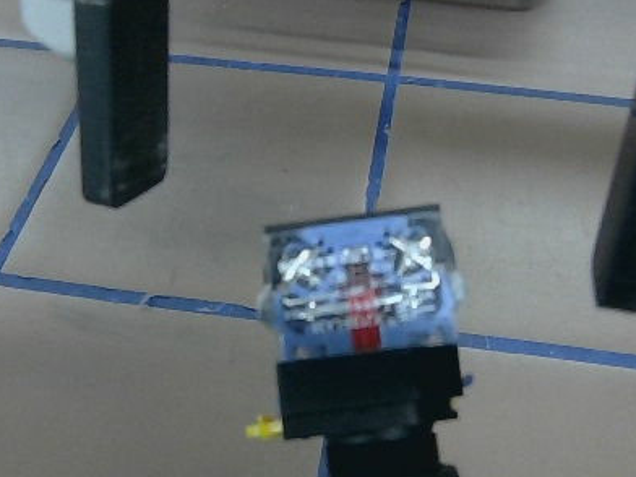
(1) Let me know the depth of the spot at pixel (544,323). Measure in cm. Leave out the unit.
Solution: 46.4
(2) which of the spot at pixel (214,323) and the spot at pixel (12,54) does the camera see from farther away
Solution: spot at pixel (12,54)
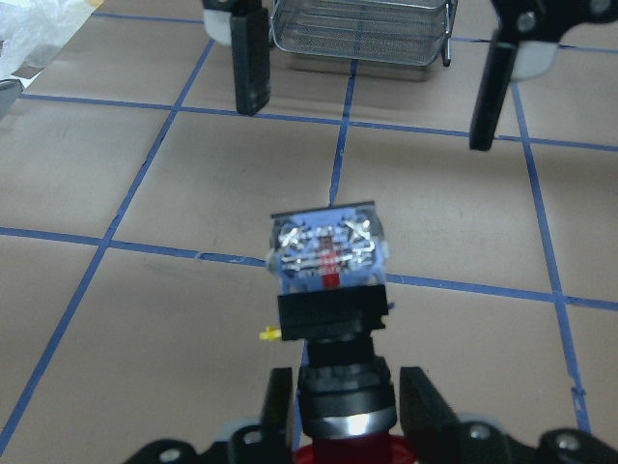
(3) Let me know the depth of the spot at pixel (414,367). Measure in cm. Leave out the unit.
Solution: 15.6
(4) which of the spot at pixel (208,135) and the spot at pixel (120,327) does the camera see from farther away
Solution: spot at pixel (208,135)
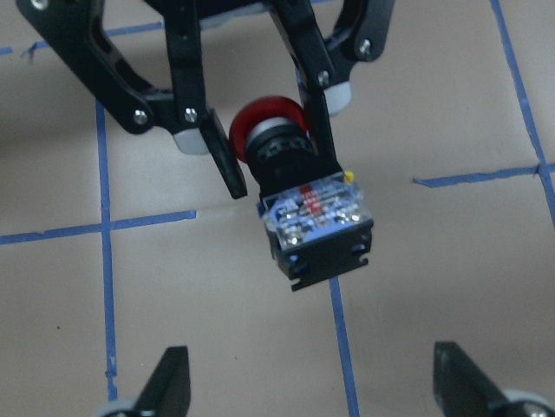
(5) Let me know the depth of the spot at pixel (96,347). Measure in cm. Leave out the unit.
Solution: 42.0
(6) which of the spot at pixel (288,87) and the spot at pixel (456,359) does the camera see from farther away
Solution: spot at pixel (288,87)
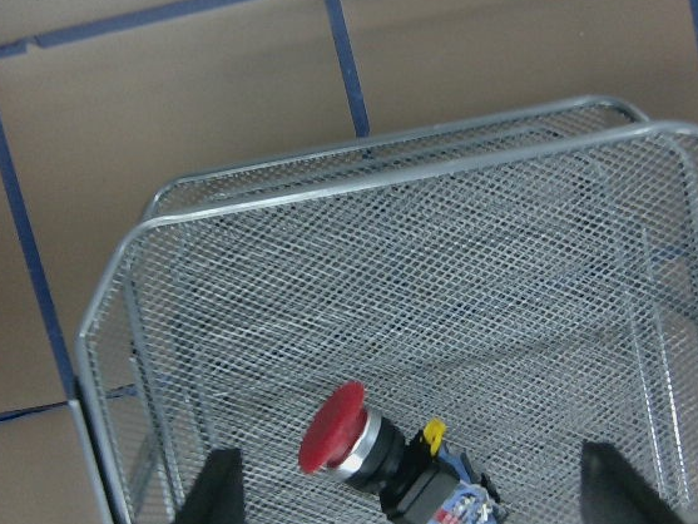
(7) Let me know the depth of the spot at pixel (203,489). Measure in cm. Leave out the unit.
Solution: 12.7
